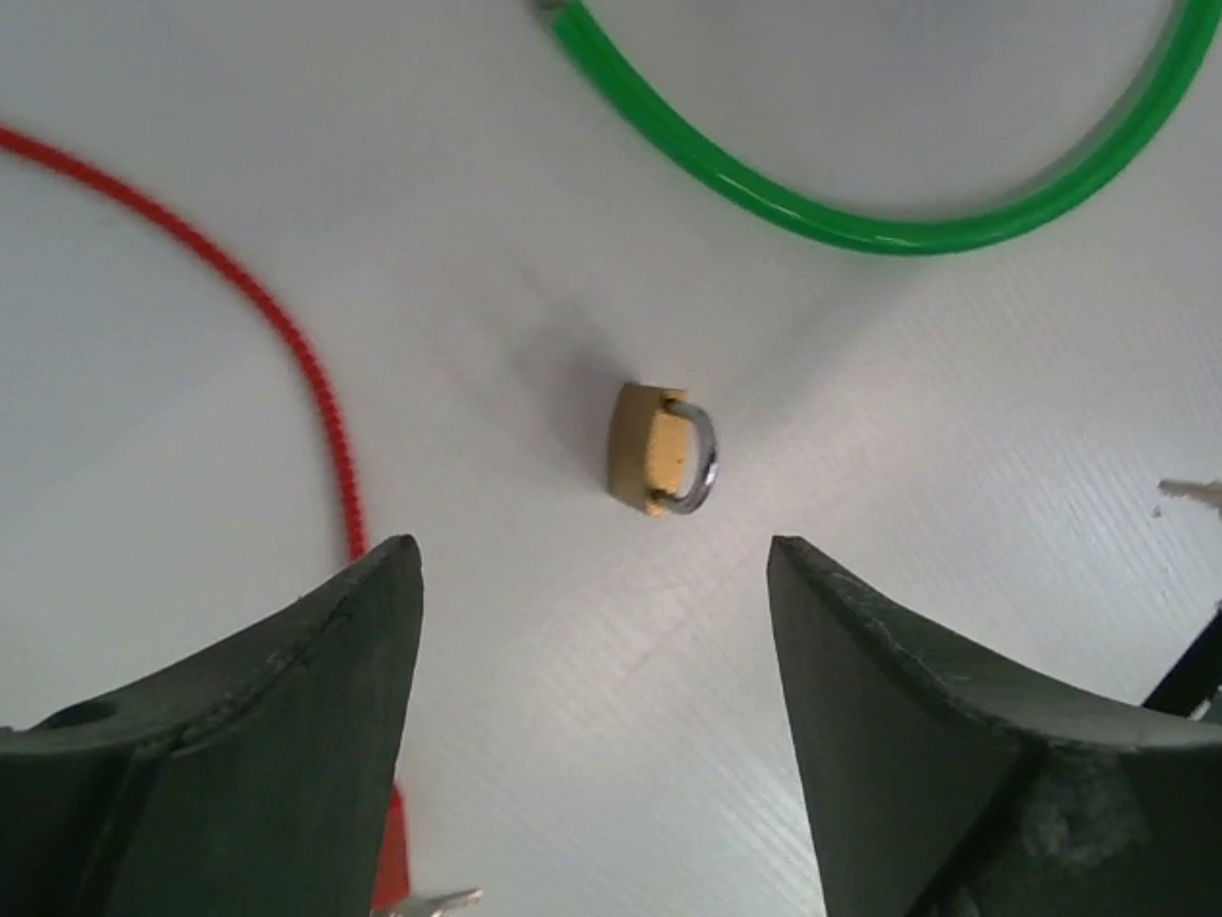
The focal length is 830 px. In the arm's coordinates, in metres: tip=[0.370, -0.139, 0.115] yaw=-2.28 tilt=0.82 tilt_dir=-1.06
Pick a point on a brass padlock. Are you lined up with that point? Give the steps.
Brass padlock: at (658, 418)
Where the gripper would land, going straight down: (474, 475)
Gap right in the picture: about 0.047 m
Gap up in the picture: about 0.017 m
Picture right, in the arm's axes = (cos(yaw), sin(yaw)) = (cos(-2.28), sin(-2.28)) = (-0.651, -0.759)
Picture up, in the arm's axes = (-sin(yaw), cos(yaw)) = (0.759, -0.651)
Move = gap right * picture right + gap up * picture up = 0.047 * (-0.651, -0.759) + 0.017 * (0.759, -0.651) = (-0.018, -0.047) m
New position = tip + move = (0.370, -0.139) + (-0.018, -0.047) = (0.352, -0.186) m
Distance to move = sqrt((-0.018)^2 + (-0.047)^2) = 0.050 m
Lined up (within 0.02 m)? 0.050 >= 0.02, so no
